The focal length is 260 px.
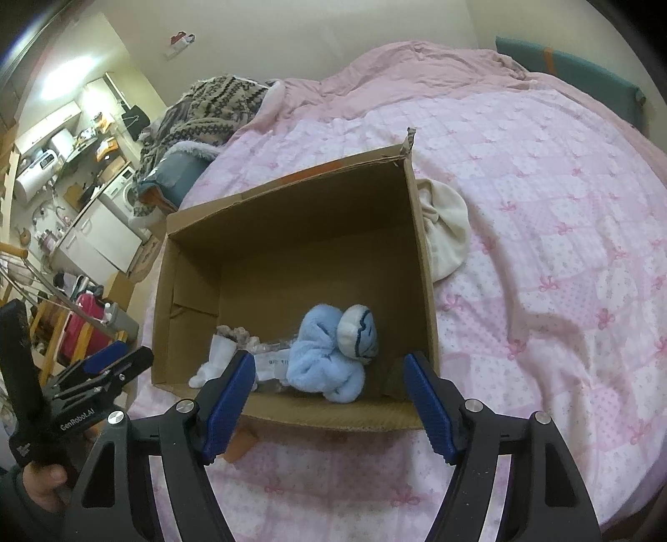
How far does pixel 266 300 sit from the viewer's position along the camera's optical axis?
30.7cm

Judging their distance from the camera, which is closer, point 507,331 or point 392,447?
point 392,447

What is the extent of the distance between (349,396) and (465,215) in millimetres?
239

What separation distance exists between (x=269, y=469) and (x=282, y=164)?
0.626 meters

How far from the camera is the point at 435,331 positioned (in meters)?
0.134

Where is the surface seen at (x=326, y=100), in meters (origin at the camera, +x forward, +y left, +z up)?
(0.982, 0.025, 0.899)

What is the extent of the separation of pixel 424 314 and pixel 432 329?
99mm

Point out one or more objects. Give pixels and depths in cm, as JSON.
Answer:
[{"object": "cream cloth", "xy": [446, 226], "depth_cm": 27.4}]

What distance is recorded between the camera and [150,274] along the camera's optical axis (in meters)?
1.771

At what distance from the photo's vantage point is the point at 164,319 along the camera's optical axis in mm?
252

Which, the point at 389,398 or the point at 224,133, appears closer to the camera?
the point at 389,398

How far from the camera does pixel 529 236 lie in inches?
9.38

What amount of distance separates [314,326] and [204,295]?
195 mm

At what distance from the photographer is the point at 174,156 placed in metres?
0.523

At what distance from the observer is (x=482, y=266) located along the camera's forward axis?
25.7cm

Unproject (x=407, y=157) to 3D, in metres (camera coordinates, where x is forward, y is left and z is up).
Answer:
(0.165, -0.056, 0.097)

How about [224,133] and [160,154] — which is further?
[224,133]

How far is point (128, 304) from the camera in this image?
1.680 metres
